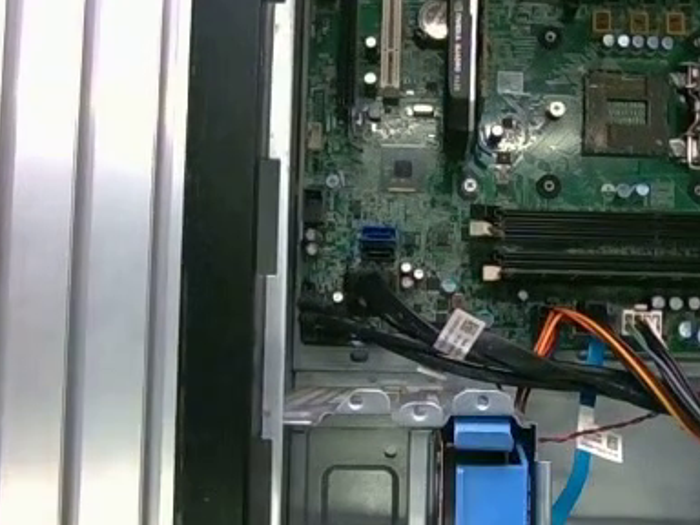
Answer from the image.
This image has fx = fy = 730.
range the motherboard located at (509,15) to the small square chip located at (626,106) = 0.074 metres.
the small square chip located at (626,106) - width = 0.041 metres.
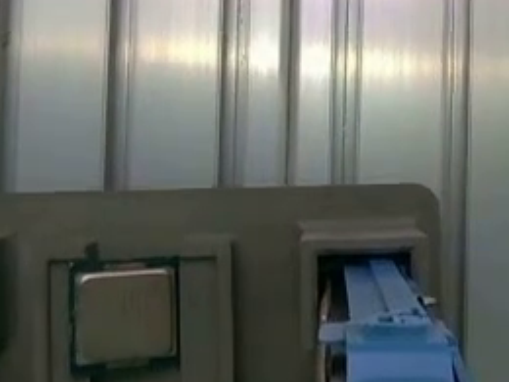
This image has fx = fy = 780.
the small chip - width = 0.032 metres.
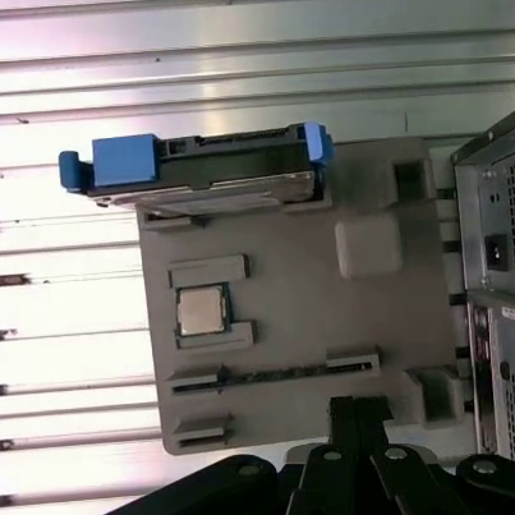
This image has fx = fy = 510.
the blue strip located at (125,161) - width = 0.027 metres.
